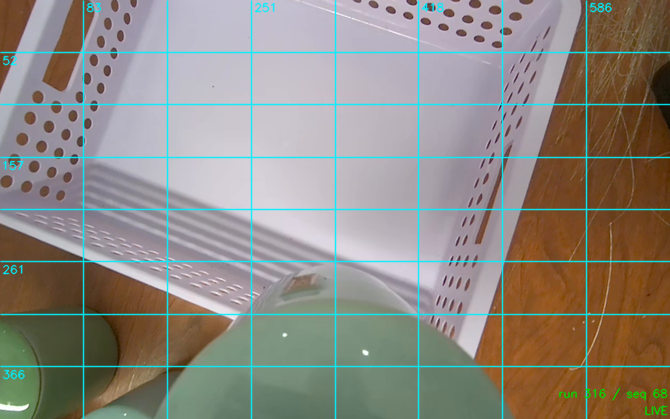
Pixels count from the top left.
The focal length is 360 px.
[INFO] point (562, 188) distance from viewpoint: 0.296 m
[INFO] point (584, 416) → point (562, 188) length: 0.168 m
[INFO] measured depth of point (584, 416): 0.272 m
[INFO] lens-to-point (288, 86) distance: 0.317 m
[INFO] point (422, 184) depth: 0.300 m
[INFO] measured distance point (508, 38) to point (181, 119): 0.268 m
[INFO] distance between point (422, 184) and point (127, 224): 0.250 m
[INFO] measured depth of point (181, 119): 0.318 m
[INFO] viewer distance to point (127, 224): 0.310 m
